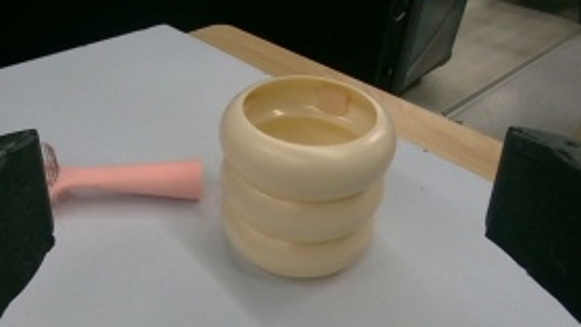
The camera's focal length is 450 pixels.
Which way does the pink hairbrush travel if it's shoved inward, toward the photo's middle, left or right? Right
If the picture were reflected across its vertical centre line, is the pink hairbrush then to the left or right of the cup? Right
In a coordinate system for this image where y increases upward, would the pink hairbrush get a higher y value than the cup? No
